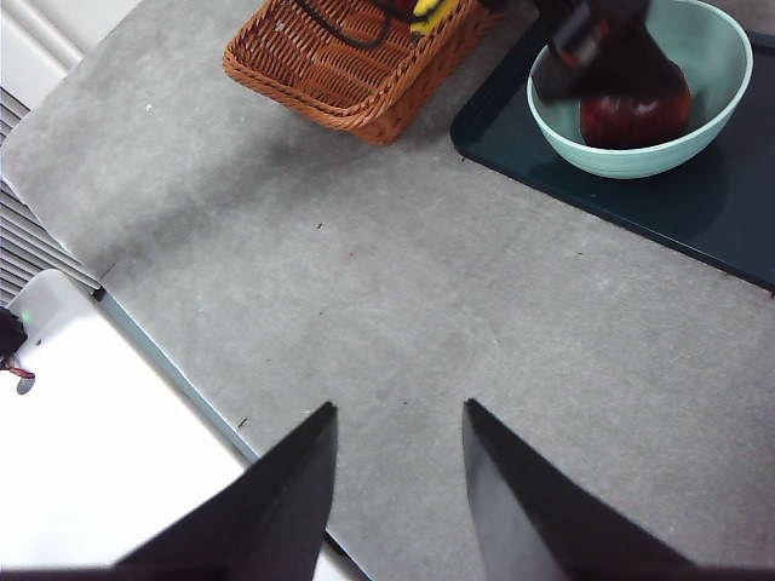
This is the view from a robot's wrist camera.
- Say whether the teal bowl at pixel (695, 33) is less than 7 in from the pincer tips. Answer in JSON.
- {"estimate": false}
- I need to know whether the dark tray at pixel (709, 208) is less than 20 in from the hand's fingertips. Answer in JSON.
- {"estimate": true}
